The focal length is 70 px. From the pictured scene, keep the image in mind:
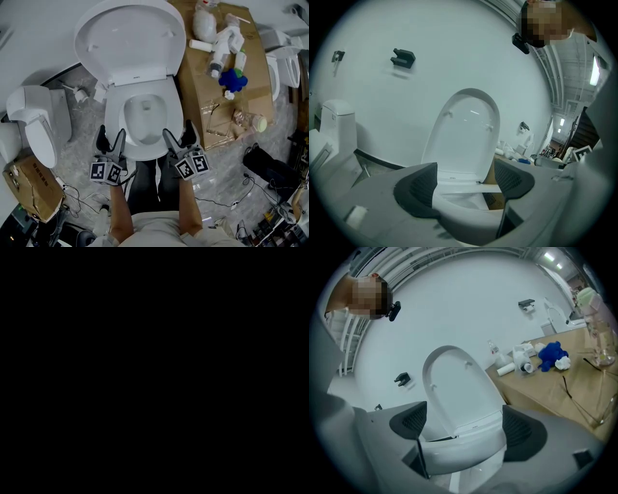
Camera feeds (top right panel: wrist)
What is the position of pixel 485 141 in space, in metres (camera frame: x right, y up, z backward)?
(0.125, -0.105, -0.423)

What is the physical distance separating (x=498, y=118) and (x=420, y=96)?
568 mm

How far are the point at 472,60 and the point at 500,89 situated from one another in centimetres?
42.0

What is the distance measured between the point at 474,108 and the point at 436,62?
1.592 feet

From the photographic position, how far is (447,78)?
51.5 centimetres

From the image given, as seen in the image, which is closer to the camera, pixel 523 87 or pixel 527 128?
pixel 523 87

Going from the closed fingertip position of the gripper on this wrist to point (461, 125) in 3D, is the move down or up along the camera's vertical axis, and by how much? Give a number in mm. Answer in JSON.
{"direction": "up", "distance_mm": 43}

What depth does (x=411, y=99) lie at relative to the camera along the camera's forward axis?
1.521 ft

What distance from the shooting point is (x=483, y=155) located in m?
0.42

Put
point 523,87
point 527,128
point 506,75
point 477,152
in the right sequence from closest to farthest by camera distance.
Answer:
point 477,152
point 506,75
point 523,87
point 527,128

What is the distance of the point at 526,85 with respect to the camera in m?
0.86

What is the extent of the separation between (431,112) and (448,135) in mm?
308

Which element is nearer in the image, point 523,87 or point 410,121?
point 410,121

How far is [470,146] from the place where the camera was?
0.40 metres

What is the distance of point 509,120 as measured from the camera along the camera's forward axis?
90.0 cm

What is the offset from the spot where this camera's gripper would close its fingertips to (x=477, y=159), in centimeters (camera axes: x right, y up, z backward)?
(6.9, -17.0, -30.6)

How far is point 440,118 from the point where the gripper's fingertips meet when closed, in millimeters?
253

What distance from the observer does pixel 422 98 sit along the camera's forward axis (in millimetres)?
492

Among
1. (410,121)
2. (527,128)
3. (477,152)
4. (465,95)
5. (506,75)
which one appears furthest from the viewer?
(527,128)

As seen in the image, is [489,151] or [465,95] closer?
[465,95]

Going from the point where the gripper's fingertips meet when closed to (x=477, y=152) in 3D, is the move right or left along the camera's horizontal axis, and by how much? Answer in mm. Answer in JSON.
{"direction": "right", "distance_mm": 67}

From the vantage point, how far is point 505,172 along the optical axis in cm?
6.2

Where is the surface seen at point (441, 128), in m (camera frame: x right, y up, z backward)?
(-0.111, -0.021, -0.334)

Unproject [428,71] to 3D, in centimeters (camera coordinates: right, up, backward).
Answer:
(-27.8, 40.0, -44.8)

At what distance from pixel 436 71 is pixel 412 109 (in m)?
0.35

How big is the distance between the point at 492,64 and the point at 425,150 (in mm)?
920

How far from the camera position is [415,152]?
0.58 metres
